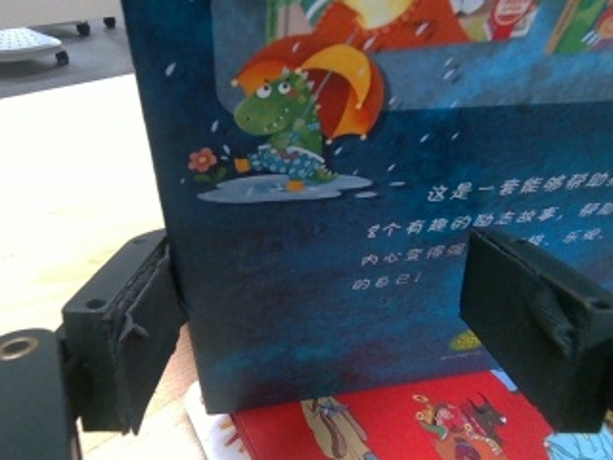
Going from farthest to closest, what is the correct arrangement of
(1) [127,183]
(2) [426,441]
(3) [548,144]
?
(1) [127,183]
(2) [426,441]
(3) [548,144]

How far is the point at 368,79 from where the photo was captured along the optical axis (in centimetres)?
7.1

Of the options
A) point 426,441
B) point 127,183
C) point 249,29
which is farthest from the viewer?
point 127,183

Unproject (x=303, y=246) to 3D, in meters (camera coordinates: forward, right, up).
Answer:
(0.093, -0.001, -0.004)

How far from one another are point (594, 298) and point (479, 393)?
13.3cm

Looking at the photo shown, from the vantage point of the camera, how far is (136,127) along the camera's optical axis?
1.158ft

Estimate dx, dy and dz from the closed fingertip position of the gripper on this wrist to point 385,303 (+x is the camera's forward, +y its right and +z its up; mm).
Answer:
(12, 22, -14)

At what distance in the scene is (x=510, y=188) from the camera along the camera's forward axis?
9.4 cm

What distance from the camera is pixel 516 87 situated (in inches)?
3.73

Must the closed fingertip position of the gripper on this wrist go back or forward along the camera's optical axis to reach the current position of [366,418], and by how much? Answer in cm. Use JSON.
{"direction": "forward", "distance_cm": 5.9}

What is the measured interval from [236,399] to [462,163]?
121 mm

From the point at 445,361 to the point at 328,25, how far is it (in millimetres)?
152

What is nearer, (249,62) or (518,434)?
(249,62)

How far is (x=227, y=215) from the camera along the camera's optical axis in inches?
3.26

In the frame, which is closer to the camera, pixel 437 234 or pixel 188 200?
pixel 188 200

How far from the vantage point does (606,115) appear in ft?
0.279

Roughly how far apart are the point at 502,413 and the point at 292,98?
172mm

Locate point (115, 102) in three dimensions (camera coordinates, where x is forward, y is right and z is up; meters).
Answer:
(0.380, -0.180, 0.121)

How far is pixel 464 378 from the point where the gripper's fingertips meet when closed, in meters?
0.117

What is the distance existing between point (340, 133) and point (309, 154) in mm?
17

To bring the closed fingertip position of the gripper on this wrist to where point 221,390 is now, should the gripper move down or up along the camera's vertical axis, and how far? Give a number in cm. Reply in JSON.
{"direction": "down", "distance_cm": 5.3}

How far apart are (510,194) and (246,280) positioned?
0.205 feet

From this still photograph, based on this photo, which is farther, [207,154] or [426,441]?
[426,441]

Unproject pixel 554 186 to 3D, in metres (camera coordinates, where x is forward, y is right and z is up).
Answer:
(0.096, 0.055, 0.010)

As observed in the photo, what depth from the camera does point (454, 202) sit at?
0.305 ft

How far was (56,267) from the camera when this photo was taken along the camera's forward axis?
23.6cm

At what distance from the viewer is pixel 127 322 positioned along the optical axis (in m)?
0.070
